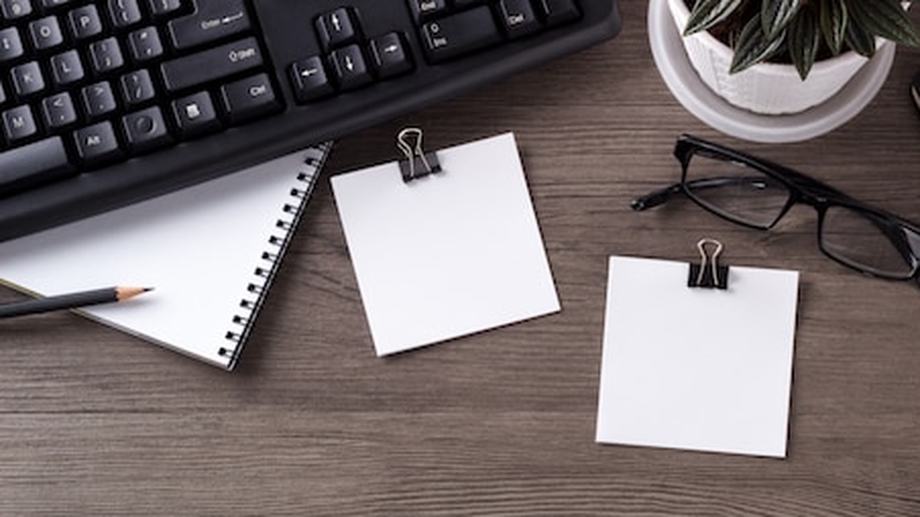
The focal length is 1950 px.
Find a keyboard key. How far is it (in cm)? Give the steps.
Position in the image: (210, 66)
Edges: (163, 80), (259, 51)
Size in pixels = √((259 − 163)² + (80 − 51)²) = 100 px
Real size ≈ 4.8 cm
Distance from the camera = focal length × real size / size in pixels = 1950 × 4.8 / 100 = 93.6 cm
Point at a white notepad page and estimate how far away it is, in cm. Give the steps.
Position in the image: (446, 247)
Edges: (353, 259), (538, 233)
Size in pixels = √((538 − 353)² + (259 − 233)²) = 187 px
Real size ≈ 9.2 cm
Distance from the camera = focal length × real size / size in pixels = 1950 × 9.2 / 187 = 95.9 cm
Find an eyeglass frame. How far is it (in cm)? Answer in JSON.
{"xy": [821, 200], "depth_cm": 95.4}
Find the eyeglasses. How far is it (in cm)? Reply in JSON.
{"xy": [786, 190], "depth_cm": 96.0}
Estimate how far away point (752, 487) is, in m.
0.952
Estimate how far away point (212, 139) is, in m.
0.937
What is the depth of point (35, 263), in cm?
95.2
